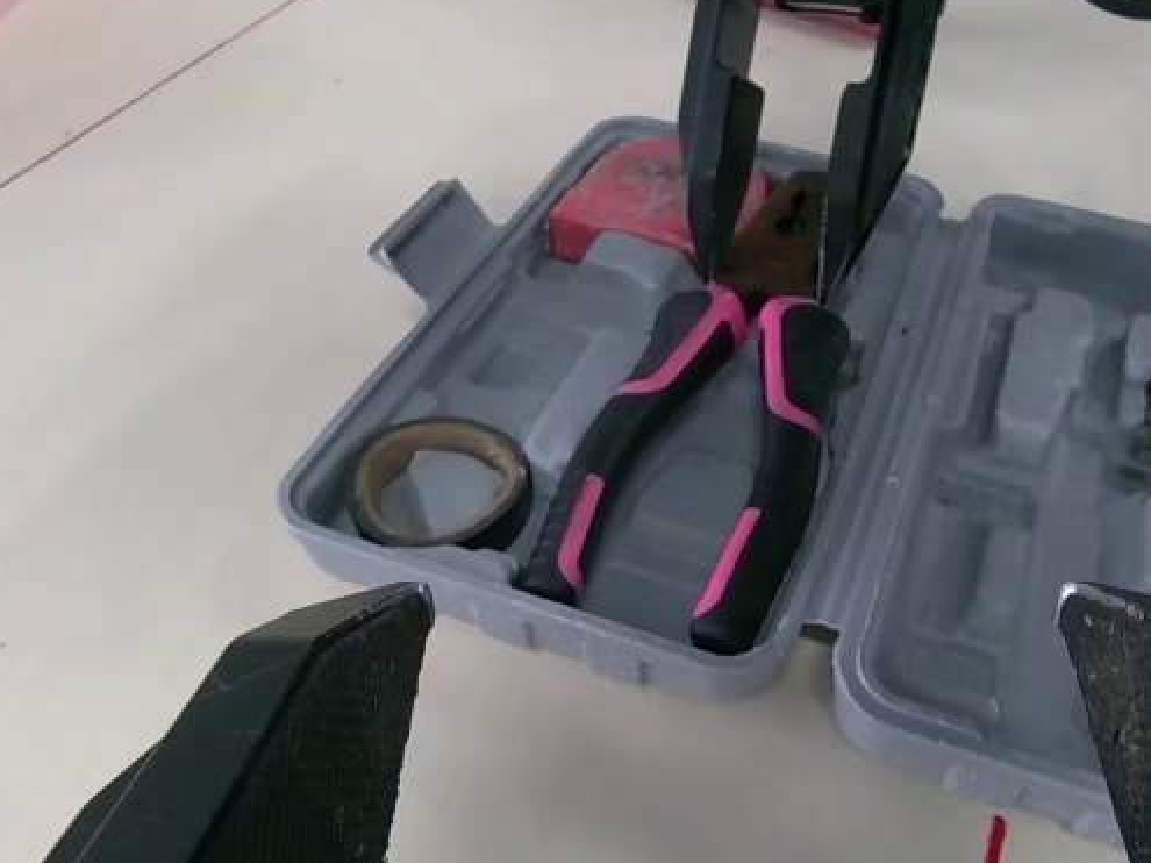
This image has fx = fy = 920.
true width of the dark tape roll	43 mm
